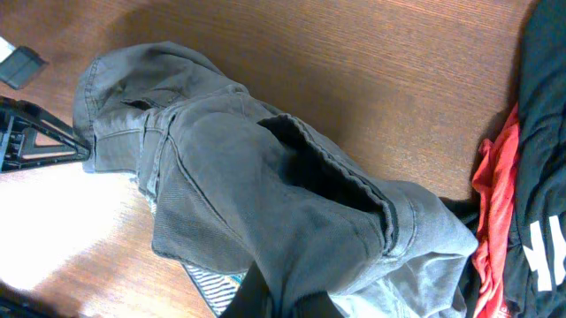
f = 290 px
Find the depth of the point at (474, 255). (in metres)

0.35m

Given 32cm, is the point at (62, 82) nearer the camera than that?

no

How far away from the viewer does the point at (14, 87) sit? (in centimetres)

31cm

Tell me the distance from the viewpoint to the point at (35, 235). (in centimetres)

45cm

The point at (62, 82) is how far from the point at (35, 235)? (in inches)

10in

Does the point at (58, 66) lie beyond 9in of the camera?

yes

